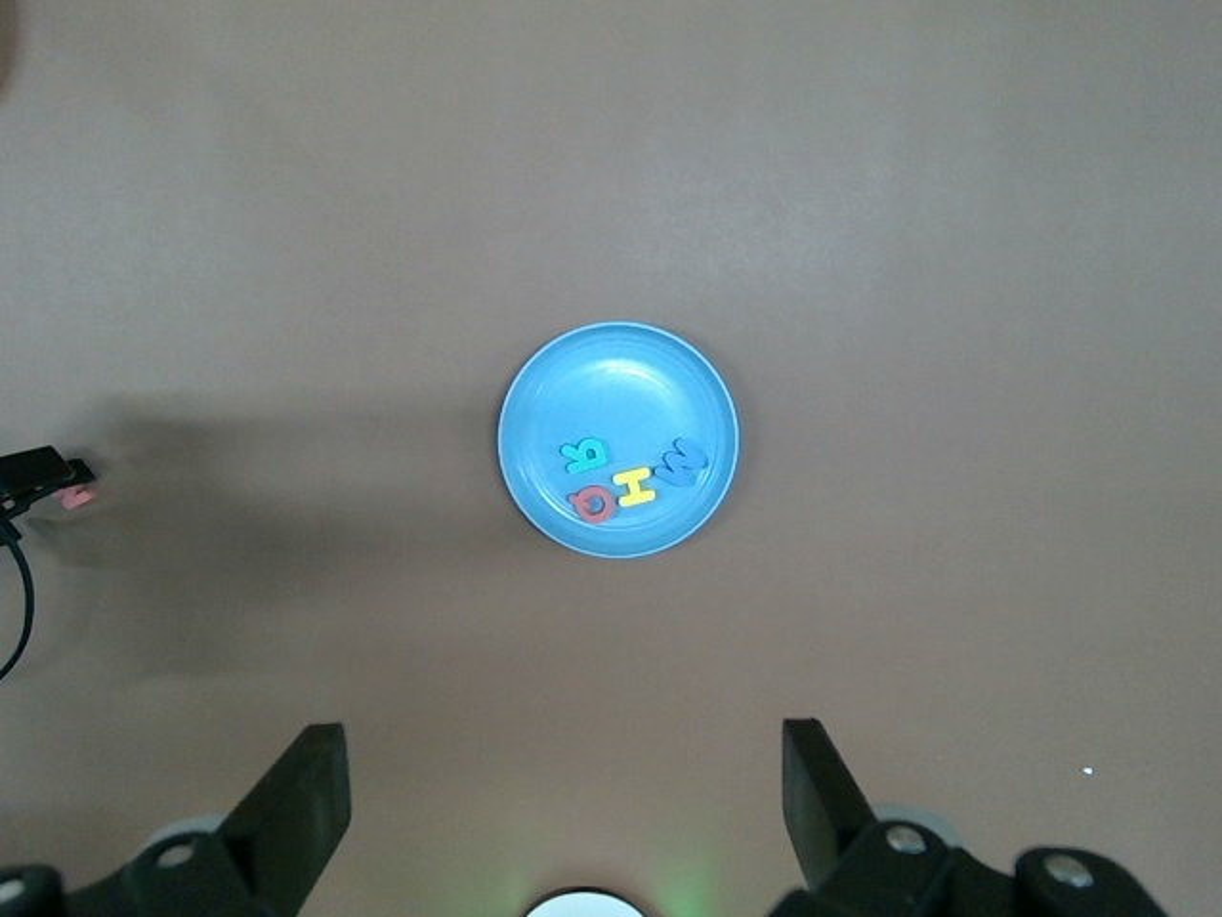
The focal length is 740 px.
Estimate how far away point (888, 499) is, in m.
0.64
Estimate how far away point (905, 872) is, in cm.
9.7
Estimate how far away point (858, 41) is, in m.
0.57
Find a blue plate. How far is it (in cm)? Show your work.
Position in the image: (617, 440)
Endpoints: (499, 440), (737, 440)
Size in the image = 737 − 499 = 238 px
Actual size ≈ 19.7 cm
Distance from the camera = focal length × actual size ÷ size in the image = 740 × 19.7 ÷ 238 = 61.3 cm
